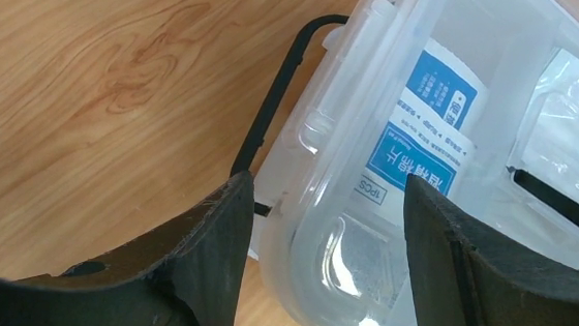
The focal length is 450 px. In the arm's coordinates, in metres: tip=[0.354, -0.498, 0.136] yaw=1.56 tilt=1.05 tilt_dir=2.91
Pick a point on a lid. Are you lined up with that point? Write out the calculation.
Lid: at (479, 81)
Going straight down, the gripper lands at: (326, 185)
Error right in the image ~ 0.075 m
Error up in the image ~ 0.047 m
Image right, in the arm's axes = (cos(yaw), sin(yaw)) = (cos(1.56), sin(1.56)) = (0.011, 1.000)
Image up, in the arm's axes = (-sin(yaw), cos(yaw)) = (-1.000, 0.011)
Move = error right * image right + error up * image up = 0.075 * (0.011, 1.000) + 0.047 * (-1.000, 0.011) = (-0.046, 0.076) m
Target = tip + move = (0.354, -0.498) + (-0.046, 0.076) = (0.308, -0.422) m
Distance to move = sqrt((-0.046)**2 + 0.076**2) = 0.089 m
Lined up (within 0.02 m)? 0.089 >= 0.02, so no
